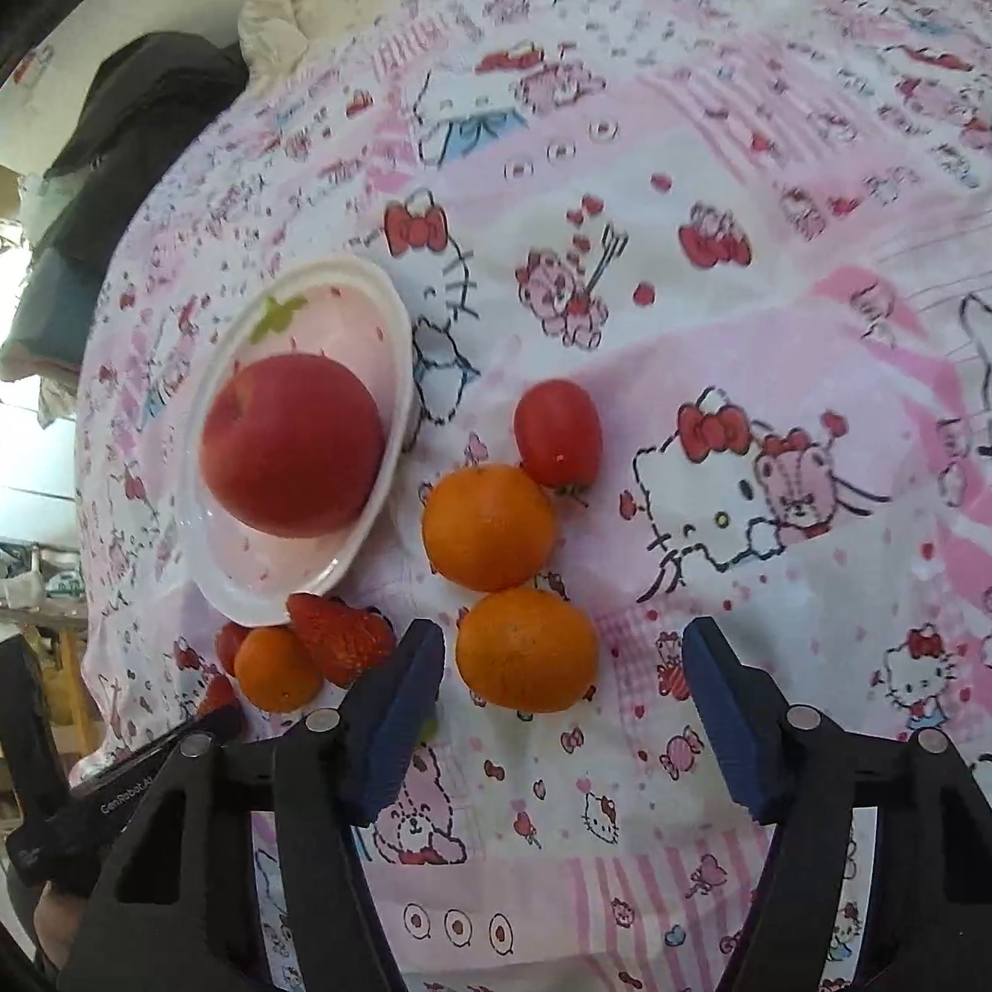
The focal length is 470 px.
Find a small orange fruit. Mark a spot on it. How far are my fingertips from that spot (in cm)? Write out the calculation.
Where the fingertips would meet: pixel (566, 636), depth ≈ 12.9 cm
Small orange fruit: pixel (524, 648), depth ≈ 12.9 cm
Forward = object depth − fingertip depth = 12.9 − 12.9 = 0.0 cm
Right of the fingertips ≈ -1.2 cm
Down from the fingertips ≈ 0.3 cm
Straight-line distance = √(forward² + right² + down²) = √(0.0² + (-1.2)² + 0.3²) = 1.2 cm
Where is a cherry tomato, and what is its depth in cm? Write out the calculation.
Location: (558, 432)
Edges: (551, 380), (565, 490)
Apparent size = √((565 − 551)² + (490 − 380)²) = 111 px
True size ≈ 3.6 cm
Depth = focal length × true size / apparent size = 470 × 3.6 / 111 = 15.2 cm
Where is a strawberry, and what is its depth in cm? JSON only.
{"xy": [346, 642], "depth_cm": 15.9}
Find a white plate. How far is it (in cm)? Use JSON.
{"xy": [354, 318], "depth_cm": 21.4}
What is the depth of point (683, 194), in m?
0.152
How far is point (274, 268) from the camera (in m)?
0.240
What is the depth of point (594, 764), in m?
0.138
